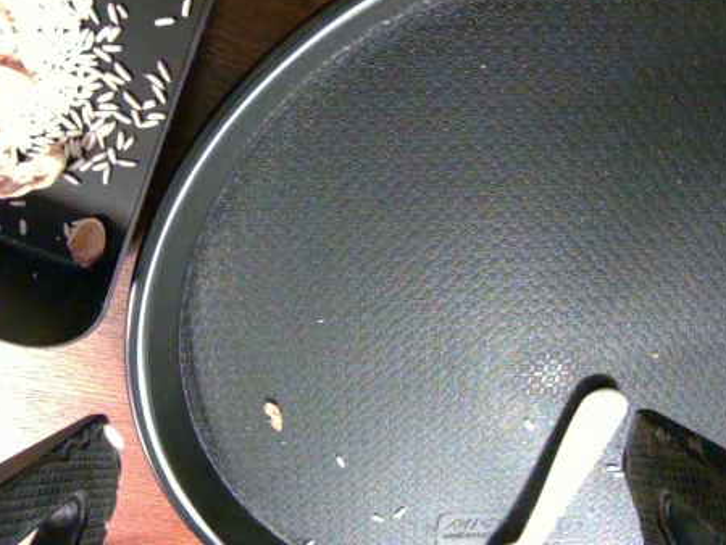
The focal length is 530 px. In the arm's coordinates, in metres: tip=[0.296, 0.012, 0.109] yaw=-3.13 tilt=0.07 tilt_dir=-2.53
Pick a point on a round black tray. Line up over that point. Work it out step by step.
Round black tray: pixel (504, 207)
Going straight down, the gripper lands at: (356, 221)
Error right in the picture ≈ 0.058 m
Error up in the picture ≈ 0.005 m
Picture right, in the arm's axes = (cos(yaw), sin(yaw)) = (cos(-3.13), sin(-3.13)) = (-1.000, -0.012)
Picture up, in the arm's axes = (-sin(yaw), cos(yaw)) = (0.012, -1.000)
Move = error right × picture right + error up × picture up = 0.058 × (-1.000, -0.012) + 0.005 × (0.012, -1.000) = (-0.058, -0.006) m
New position = tip + move = (0.296, 0.012) + (-0.058, -0.006) = (0.238, 0.006) m
Distance to move = √((-0.058)² + (-0.006)²) = 0.058 m
Lined up to begin with (within 0.02 m)? 0.058 ≥ 0.02, so no
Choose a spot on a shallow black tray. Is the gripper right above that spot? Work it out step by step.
Shallow black tray: pixel (21, 271)
Going straight down, the gripper lands at: (356, 221)
Error right in the picture ≈ -0.115 m
Error up in the picture ≈ -0.009 m
Picture right, in the arm's axes = (cos(yaw), sin(yaw)) = (cos(-3.13), sin(-3.13)) = (-1.000, -0.012)
Picture up, in the arm's axes = (-sin(yaw), cos(yaw)) = (0.012, -1.000)
Move = error right × picture right + error up × picture up = -0.115 × (-1.000, -0.012) + (-0.009) × (0.012, -1.000) = (0.115, 0.010) m
New position = tip + move = (0.296, 0.012) + (0.115, 0.010) = (0.411, 0.022) m
Distance to move = √(0.115² + 0.010²) = 0.115 m
Lined up (within 0.02 m)? 0.115 ≥ 0.02, so no
